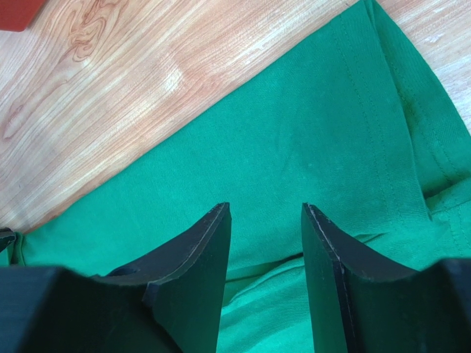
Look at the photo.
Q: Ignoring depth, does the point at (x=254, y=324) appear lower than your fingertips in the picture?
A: Yes.
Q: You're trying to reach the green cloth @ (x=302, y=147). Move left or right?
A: Compared with the jaws, the green cloth @ (x=302, y=147) is off to the right.
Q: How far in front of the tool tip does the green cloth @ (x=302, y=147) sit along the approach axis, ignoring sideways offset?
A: Counting only the direction the gripper points, the green cloth @ (x=302, y=147) is ahead of the jaw tips by 6.2 cm.
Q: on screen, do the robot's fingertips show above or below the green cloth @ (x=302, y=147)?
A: In the image, the robot's fingertips are below the green cloth @ (x=302, y=147).
